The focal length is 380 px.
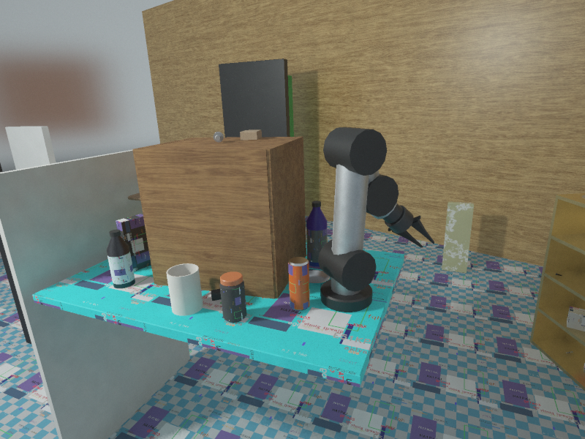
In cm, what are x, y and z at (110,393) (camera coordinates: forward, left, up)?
(148.6, 71.6, -68.2)

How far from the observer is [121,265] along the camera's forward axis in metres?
1.132

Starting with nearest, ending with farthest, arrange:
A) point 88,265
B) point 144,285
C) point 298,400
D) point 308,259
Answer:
point 144,285 → point 308,259 → point 88,265 → point 298,400

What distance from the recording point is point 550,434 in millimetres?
1441

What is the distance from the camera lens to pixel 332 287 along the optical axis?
1.018 meters

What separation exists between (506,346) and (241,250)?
64.55 inches

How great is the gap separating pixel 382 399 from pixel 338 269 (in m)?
0.988

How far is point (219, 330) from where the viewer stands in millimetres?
922

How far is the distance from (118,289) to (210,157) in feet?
1.687

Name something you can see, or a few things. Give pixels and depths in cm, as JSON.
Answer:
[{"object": "can", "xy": [299, 283], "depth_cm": 96.6}, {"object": "mug", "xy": [185, 289], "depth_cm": 97.0}, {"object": "box", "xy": [251, 134], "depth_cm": 117.0}, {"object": "bottle", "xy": [316, 233], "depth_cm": 121.5}]

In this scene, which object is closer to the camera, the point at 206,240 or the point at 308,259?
the point at 206,240

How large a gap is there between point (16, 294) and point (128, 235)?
1.278 m

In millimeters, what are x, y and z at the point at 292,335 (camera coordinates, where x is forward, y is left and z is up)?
(892, 1, -273)

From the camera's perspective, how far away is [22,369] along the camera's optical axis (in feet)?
6.269

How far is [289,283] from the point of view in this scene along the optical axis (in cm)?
98.3

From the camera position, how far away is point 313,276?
1.176 metres

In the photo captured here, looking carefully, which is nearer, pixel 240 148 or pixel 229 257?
pixel 240 148

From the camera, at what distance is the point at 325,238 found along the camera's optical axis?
1.234 meters
